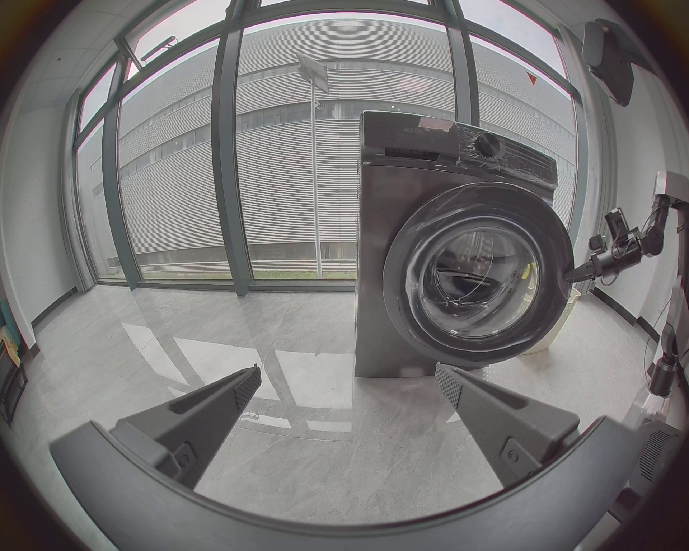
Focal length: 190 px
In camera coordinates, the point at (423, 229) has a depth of 40.3 cm.
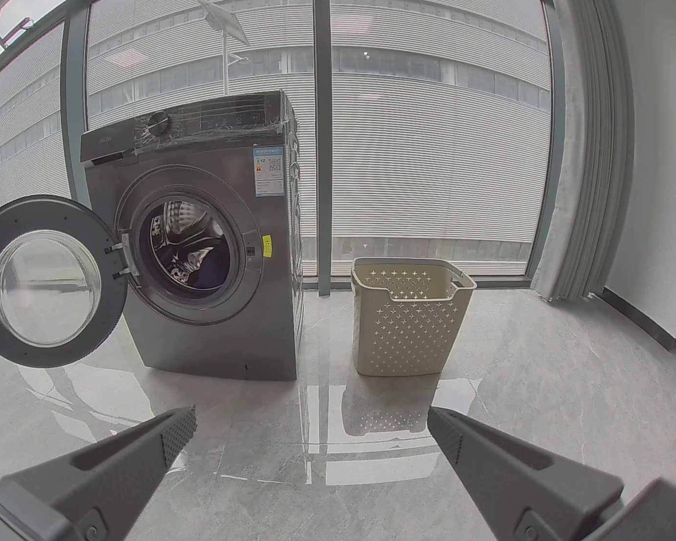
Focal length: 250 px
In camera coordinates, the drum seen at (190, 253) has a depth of 63.6 cm.
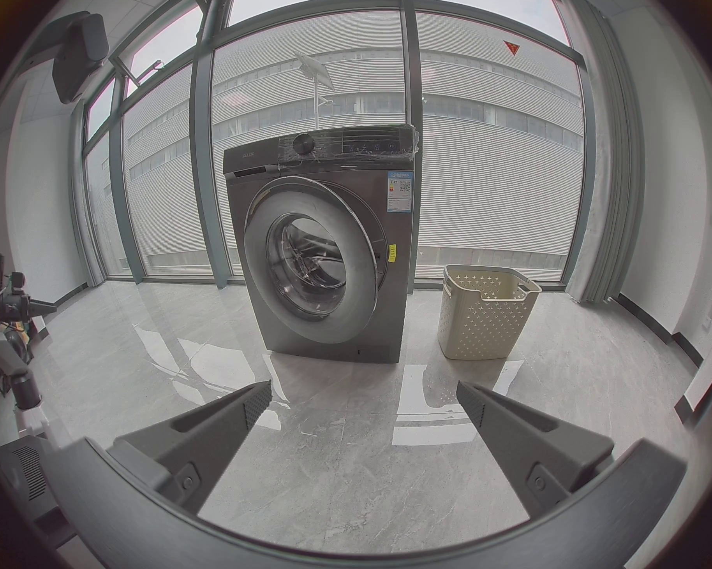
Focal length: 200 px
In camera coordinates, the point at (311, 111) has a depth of 101.6 cm.
